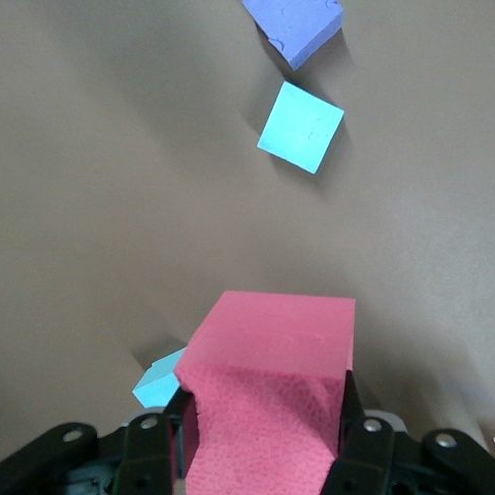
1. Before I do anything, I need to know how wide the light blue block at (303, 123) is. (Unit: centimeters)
around 5.8 centimeters
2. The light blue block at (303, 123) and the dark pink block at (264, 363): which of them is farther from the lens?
the light blue block
